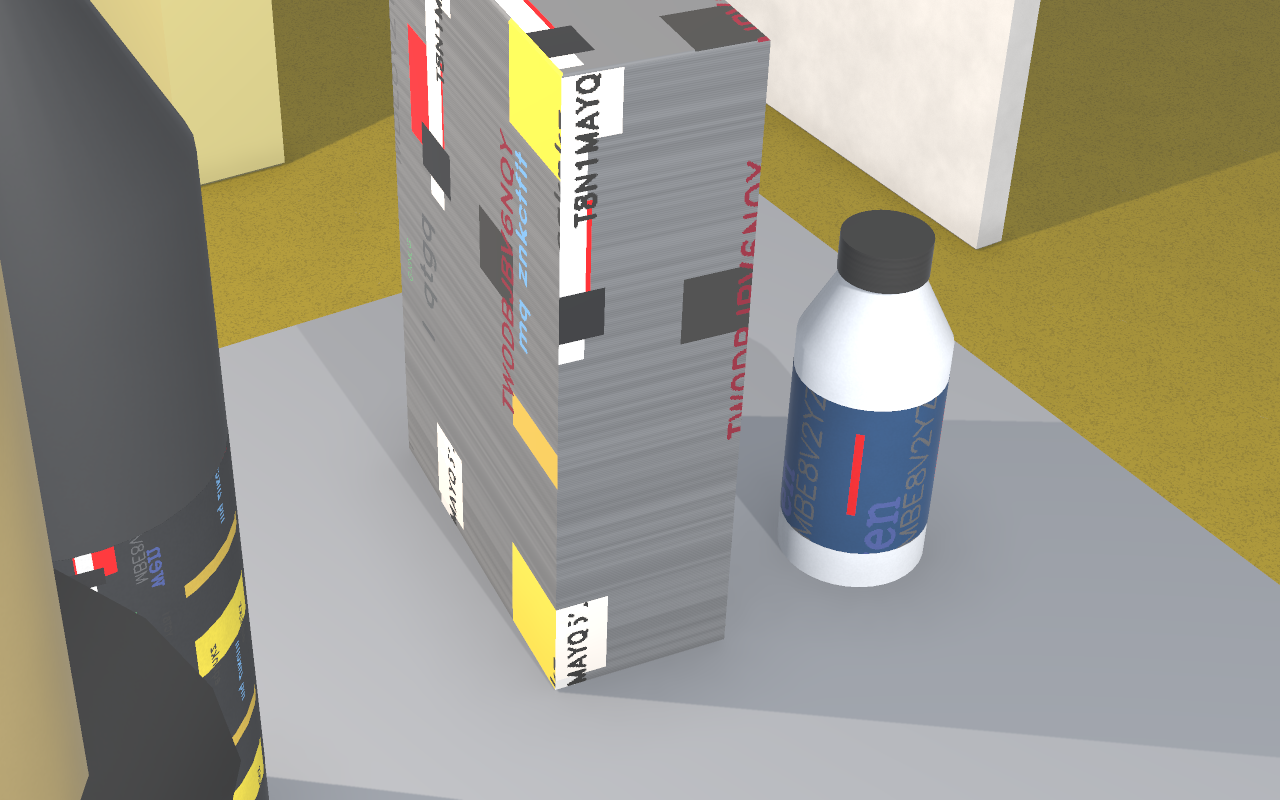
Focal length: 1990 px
The vector from the bottle @ x=866, y=408 to point x=1216, y=50 has a length of 196.5 centimetres.
The box @ x=582, y=304 is at a depth of 55.2 centimetres.
The bottle @ x=866, y=408 is at a depth of 63.7 centimetres.
Comparing point x=173, y=162 and point x=406, y=86, the smaller distance from the camera belongs to point x=173, y=162.
Of the two, point x=509, y=94 and point x=200, y=517, the one nearest the camera is point x=200, y=517.
Along the camera's viewing axis, point x=1216, y=50 is 244.5 centimetres out.
The estimated depth of point x=962, y=729 from the camera is 62.8 centimetres.
